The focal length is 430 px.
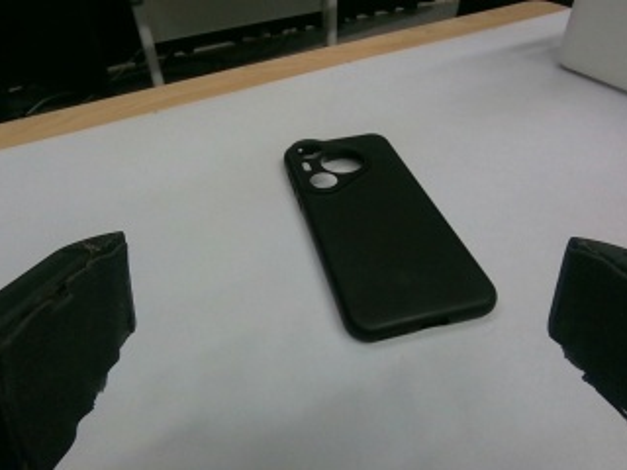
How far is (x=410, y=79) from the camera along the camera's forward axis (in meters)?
0.402

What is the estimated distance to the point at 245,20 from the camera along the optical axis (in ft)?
5.379

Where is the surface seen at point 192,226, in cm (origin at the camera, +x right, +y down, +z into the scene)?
(-7.4, -0.5, 25.7)

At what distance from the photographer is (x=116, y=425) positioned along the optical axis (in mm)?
170

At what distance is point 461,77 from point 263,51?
1.842 metres

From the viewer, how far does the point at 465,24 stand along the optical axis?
1.854 ft

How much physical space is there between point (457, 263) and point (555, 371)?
0.211 ft

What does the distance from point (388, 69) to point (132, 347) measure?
1.139 feet

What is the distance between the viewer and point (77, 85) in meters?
1.532

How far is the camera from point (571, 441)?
0.547ft

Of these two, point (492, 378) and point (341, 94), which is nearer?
point (492, 378)

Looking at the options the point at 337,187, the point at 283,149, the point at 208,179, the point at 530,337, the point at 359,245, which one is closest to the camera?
the point at 530,337

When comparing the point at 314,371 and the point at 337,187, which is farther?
the point at 337,187

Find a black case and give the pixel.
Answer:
(386,235)

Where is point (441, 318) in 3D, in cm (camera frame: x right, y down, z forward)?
(6.0, 3.9, 20.2)

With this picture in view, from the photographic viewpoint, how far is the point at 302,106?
1.196 feet

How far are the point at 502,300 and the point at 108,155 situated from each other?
28.3 centimetres

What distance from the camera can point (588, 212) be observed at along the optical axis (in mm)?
264
